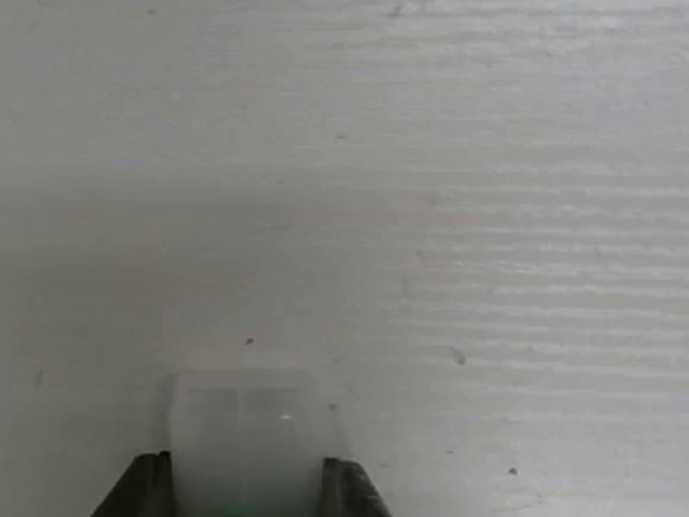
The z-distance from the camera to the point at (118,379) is 144 millimetres.
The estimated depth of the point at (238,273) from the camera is 142 millimetres.
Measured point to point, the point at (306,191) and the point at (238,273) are 16 millimetres apart.
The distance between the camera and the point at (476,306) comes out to 142 millimetres.
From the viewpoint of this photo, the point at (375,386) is 144 millimetres away.
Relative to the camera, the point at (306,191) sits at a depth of 140 millimetres.
